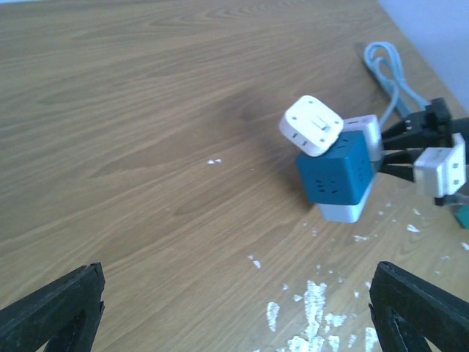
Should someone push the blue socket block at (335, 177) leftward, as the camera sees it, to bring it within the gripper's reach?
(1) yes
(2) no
(1) yes
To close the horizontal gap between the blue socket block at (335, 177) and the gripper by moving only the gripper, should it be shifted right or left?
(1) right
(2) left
(1) right
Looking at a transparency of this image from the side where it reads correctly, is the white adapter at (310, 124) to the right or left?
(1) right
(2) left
(1) right
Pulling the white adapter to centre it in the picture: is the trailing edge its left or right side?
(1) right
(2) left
(1) right
